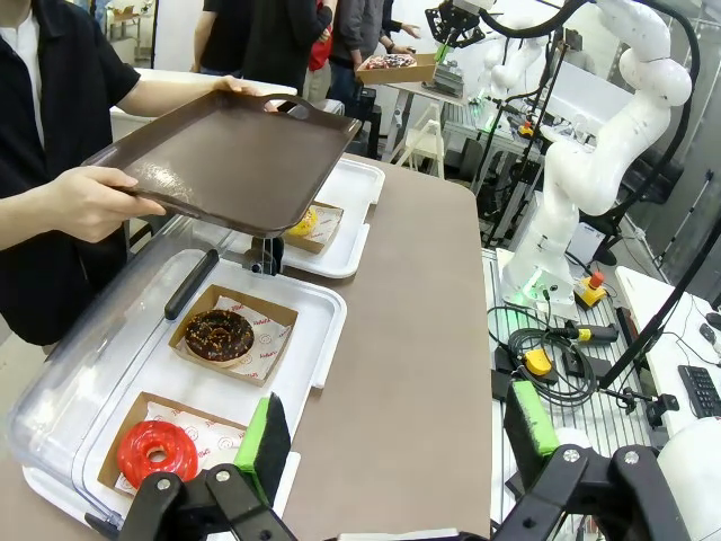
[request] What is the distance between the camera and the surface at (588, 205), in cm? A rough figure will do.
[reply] 80 centimeters
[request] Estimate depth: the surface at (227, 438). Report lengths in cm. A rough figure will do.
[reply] 43 centimeters
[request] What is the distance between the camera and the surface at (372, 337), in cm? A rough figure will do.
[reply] 62 centimeters
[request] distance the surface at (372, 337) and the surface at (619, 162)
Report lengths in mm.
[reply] 642 millimeters
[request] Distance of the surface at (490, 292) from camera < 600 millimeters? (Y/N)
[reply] N
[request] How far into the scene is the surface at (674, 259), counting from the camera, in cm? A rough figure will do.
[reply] 276 centimeters
